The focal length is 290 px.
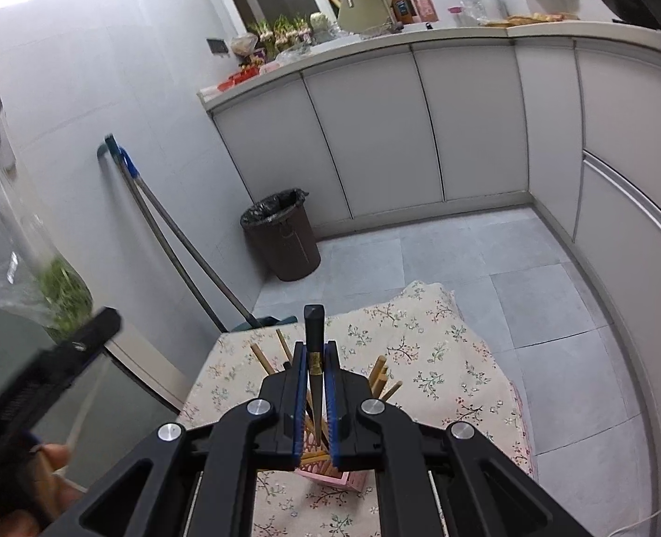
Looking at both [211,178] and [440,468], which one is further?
[211,178]

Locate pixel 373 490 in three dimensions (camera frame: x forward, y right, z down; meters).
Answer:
(0.293, 0.061, 0.290)

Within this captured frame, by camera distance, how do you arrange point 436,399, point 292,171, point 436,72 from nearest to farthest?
point 436,399
point 436,72
point 292,171

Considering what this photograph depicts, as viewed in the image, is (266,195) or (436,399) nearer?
(436,399)

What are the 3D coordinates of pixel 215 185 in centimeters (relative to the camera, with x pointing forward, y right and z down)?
(98.0, -42.4, -31.2)

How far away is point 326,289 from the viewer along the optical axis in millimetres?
1062

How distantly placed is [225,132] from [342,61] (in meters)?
0.540

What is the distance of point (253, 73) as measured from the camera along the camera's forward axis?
3.397ft

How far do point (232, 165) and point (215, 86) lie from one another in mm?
379

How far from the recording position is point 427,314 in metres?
0.486

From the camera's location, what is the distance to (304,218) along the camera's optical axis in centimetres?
106.9

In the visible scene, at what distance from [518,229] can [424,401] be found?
0.942 metres

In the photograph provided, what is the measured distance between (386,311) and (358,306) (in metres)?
0.432

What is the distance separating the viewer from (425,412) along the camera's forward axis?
353mm

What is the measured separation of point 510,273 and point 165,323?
1066 mm

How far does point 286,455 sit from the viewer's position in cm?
6.3

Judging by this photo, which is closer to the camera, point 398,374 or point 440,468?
point 440,468

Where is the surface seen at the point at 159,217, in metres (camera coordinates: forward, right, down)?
(0.697, -0.477, -0.148)

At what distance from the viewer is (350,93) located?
2.910 ft

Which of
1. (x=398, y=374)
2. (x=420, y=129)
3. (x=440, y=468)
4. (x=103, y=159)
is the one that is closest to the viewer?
(x=440, y=468)

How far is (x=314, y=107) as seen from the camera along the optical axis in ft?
3.076

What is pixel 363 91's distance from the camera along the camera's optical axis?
87.8cm

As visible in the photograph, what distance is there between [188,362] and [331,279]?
23.82 inches
